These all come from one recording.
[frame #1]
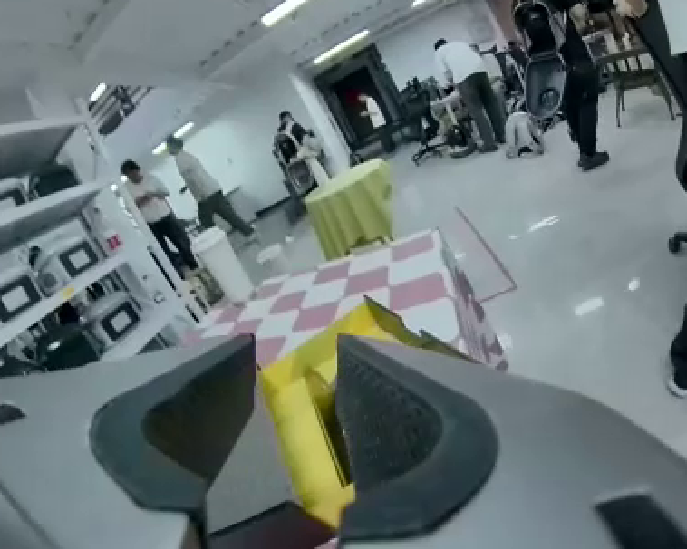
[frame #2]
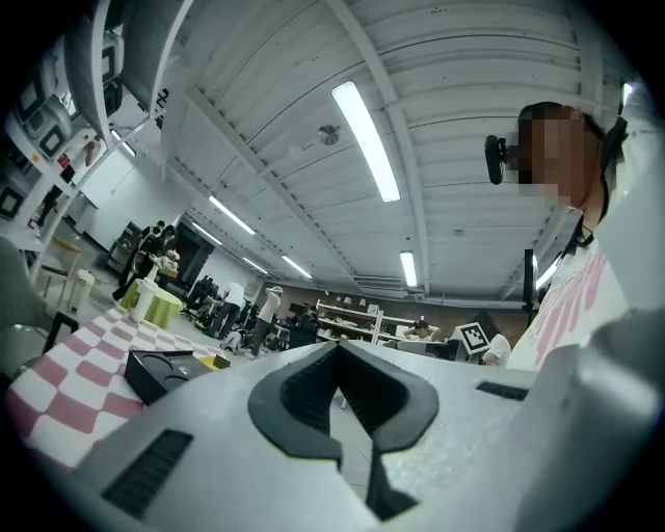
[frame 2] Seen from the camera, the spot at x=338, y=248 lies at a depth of 3.7 m.
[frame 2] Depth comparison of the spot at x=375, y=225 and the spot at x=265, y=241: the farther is the spot at x=265, y=241.
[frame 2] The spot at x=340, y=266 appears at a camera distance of 4.0 m.
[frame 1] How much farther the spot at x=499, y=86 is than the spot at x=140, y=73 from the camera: 1.0 m.
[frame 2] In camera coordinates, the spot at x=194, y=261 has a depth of 4.3 m.
